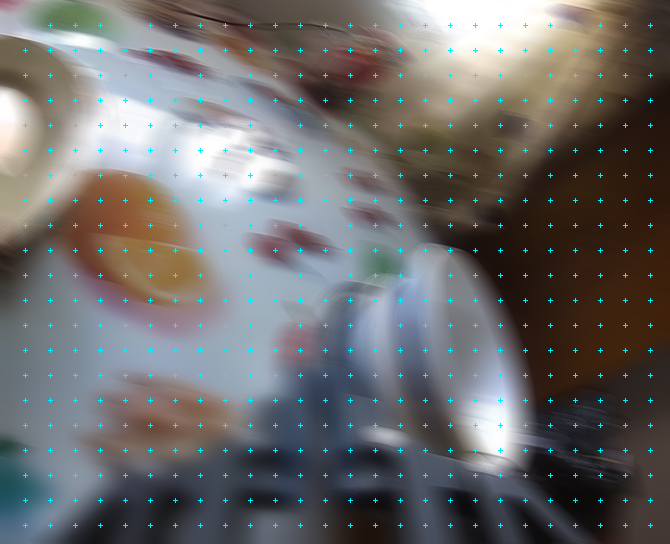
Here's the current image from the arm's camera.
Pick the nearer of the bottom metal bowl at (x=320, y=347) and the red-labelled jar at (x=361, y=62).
The bottom metal bowl

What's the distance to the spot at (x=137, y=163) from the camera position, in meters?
0.151 m

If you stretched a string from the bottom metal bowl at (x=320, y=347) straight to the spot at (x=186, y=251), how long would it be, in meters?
0.081 m

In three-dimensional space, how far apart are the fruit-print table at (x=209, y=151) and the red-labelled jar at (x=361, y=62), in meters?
0.315 m

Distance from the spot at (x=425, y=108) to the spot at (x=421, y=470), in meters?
0.646 m

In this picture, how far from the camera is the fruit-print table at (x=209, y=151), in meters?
0.200 m

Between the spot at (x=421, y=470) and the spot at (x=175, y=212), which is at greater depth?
The spot at (x=175, y=212)

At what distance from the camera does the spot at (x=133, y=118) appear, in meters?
0.161 m

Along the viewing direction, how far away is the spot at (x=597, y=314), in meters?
0.762 m

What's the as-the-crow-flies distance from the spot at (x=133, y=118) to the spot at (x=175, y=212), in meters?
0.076 m

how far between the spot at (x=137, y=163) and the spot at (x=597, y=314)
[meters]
1.096 m

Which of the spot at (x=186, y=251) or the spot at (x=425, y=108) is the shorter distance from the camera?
The spot at (x=186, y=251)

